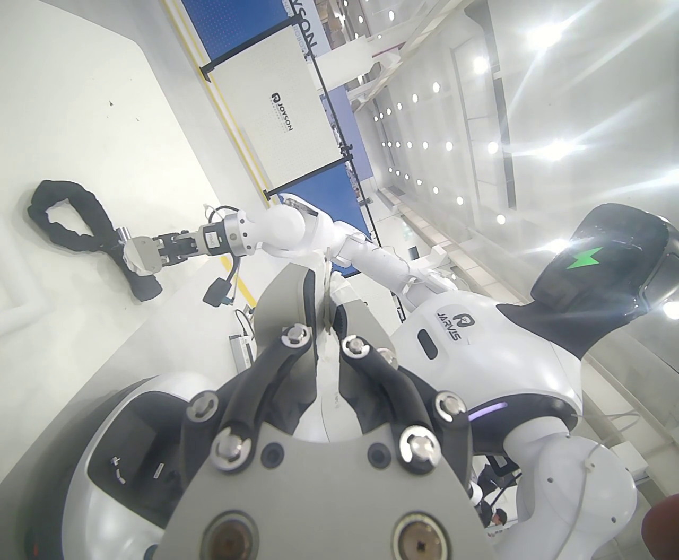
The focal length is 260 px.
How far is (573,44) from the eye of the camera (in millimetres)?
2875

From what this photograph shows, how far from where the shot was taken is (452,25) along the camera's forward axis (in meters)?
4.50

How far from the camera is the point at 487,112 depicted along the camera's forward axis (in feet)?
14.97

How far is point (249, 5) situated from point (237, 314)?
10.170ft

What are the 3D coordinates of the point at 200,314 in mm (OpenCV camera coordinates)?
(-743, 196, 1439)

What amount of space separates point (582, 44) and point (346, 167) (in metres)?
3.53

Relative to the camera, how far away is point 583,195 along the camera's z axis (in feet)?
11.64

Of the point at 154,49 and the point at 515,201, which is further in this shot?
the point at 515,201

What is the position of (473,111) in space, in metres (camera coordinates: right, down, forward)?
(2.863, -3.357, 4.856)

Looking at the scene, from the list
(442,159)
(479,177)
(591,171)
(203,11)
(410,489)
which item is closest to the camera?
(410,489)

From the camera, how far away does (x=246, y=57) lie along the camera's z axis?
2.58 m

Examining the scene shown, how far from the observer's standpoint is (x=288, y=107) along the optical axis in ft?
9.10

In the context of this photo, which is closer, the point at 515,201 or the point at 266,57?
the point at 266,57

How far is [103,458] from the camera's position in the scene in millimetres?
560

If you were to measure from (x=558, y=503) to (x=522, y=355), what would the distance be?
19.3 centimetres

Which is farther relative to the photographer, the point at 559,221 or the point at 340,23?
the point at 340,23

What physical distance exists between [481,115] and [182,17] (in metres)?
5.08

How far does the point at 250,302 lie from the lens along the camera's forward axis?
201.7cm

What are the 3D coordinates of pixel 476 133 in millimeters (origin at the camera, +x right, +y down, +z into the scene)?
(2975, -2982, 4989)

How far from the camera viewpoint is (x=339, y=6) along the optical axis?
4807 mm

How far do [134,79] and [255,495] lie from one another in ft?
2.99

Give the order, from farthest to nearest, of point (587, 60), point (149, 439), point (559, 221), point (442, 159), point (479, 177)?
1. point (442, 159)
2. point (479, 177)
3. point (559, 221)
4. point (587, 60)
5. point (149, 439)

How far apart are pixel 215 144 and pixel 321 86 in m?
1.46
